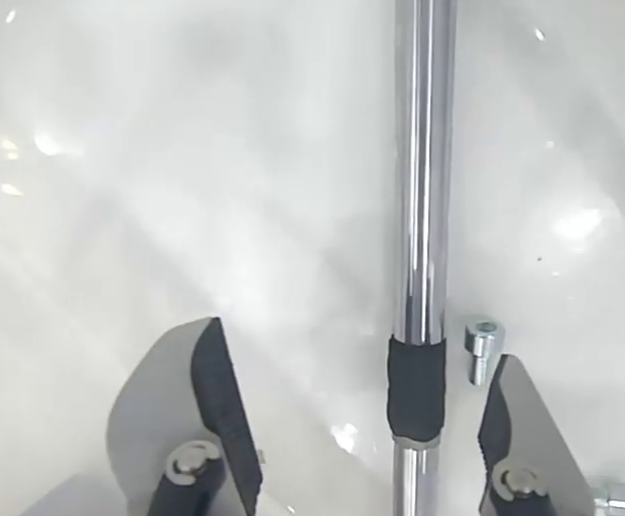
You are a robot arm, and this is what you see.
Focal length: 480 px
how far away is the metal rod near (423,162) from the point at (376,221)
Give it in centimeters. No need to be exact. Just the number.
2

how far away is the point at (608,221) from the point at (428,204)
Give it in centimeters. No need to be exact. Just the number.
5

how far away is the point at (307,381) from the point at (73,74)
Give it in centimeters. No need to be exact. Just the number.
12

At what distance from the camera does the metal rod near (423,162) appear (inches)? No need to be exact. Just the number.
5

